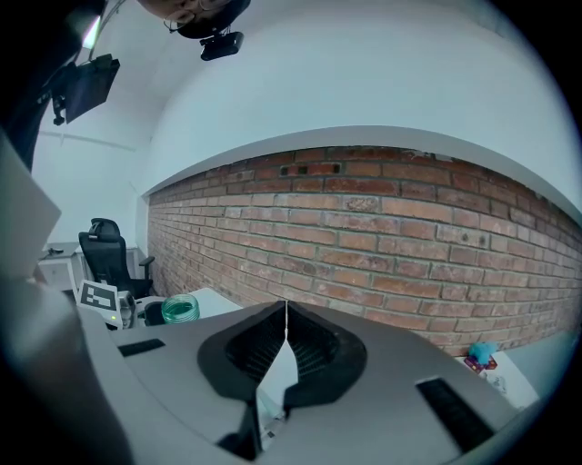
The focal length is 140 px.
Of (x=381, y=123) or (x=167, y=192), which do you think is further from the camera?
(x=167, y=192)

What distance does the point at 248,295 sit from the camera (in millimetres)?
594

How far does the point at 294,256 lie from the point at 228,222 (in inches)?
14.73

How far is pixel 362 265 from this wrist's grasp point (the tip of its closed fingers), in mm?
373

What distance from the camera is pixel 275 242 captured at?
52.5 centimetres

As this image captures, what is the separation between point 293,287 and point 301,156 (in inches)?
19.33

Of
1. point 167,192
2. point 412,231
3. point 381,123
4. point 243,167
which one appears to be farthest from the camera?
point 167,192

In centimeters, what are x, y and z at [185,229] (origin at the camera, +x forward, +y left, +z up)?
(86.3, 72.9, 4.8)

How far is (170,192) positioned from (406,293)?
173.4 centimetres

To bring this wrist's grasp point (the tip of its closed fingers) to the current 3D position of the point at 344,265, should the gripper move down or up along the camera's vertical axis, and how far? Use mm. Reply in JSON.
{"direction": "down", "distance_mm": 42}

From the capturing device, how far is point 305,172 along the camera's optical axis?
18.38 inches

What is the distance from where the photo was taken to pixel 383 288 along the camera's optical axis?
0.359m

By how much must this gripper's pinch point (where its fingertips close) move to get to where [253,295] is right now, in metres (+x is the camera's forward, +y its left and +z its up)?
(0.474, 0.145, -0.216)

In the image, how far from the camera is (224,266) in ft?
2.181

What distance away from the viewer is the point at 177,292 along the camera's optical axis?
1.000m

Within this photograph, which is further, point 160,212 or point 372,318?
point 160,212

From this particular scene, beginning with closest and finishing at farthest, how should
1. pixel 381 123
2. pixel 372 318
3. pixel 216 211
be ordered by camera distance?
pixel 381 123 < pixel 372 318 < pixel 216 211

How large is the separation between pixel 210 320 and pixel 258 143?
1.590 ft

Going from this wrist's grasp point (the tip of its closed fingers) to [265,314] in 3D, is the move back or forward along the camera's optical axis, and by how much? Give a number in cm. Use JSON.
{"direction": "back", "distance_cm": 2.7}

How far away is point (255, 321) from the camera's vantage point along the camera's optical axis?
0.069m

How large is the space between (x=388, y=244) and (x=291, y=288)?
363 mm

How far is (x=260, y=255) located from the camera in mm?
559

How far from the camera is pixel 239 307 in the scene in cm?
60.9

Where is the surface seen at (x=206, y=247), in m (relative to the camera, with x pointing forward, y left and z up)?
(0.735, 0.467, -0.067)

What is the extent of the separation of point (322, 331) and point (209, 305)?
0.703 m

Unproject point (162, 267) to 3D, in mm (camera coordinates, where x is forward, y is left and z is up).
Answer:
(1187, 1374, -348)
